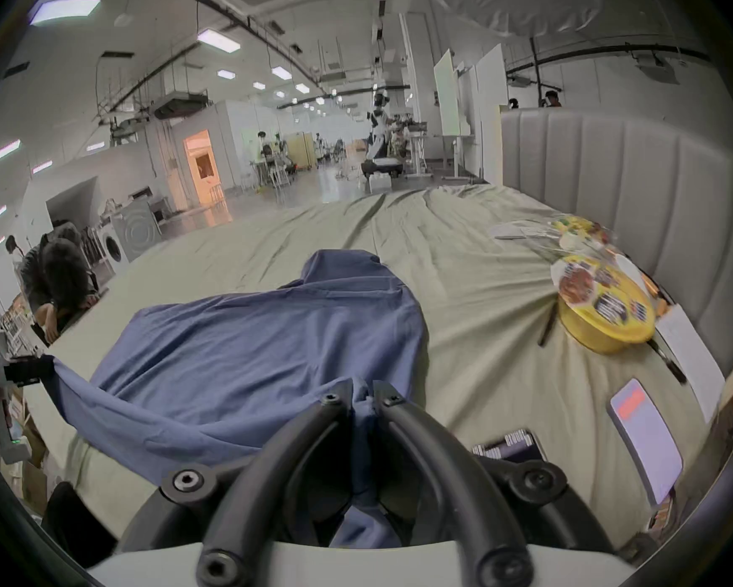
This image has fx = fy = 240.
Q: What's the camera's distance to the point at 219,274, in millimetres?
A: Its depth is about 501 millimetres.
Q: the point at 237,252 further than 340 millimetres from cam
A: yes
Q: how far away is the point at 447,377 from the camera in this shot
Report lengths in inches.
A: 9.3 inches.
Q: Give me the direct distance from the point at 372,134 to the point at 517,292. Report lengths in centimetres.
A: Just about 415.4 centimetres.
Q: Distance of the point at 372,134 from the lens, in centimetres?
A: I'd say 347.2 centimetres.
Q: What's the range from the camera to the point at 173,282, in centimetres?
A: About 51.6 centimetres.
